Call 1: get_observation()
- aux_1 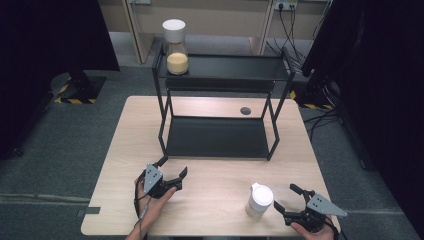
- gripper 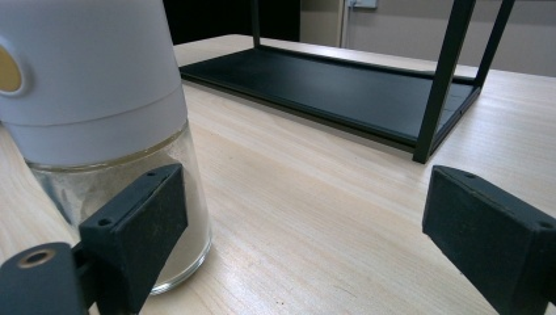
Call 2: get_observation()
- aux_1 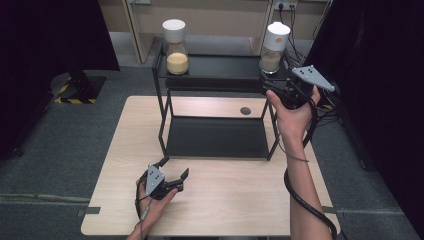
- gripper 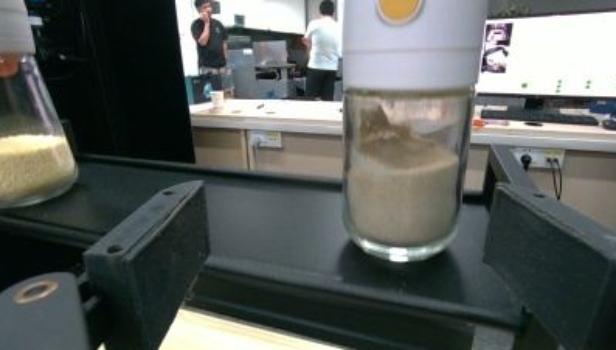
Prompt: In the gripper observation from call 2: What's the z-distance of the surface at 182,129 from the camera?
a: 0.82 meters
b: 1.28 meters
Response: b

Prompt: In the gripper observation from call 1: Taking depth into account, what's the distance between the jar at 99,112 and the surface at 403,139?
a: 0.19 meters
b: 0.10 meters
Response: a

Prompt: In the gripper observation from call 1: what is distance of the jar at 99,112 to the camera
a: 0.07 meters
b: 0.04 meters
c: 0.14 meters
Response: a

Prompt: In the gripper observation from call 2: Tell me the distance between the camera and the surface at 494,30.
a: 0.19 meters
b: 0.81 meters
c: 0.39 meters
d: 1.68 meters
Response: d

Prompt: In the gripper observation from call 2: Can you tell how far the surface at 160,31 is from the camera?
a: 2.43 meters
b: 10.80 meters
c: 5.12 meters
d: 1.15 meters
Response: d

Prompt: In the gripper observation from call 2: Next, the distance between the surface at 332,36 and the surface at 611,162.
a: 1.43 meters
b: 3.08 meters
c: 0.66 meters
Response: b

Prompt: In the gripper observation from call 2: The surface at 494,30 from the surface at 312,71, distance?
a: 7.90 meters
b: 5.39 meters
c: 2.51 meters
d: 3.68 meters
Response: c

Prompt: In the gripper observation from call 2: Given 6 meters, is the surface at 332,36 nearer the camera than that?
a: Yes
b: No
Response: a

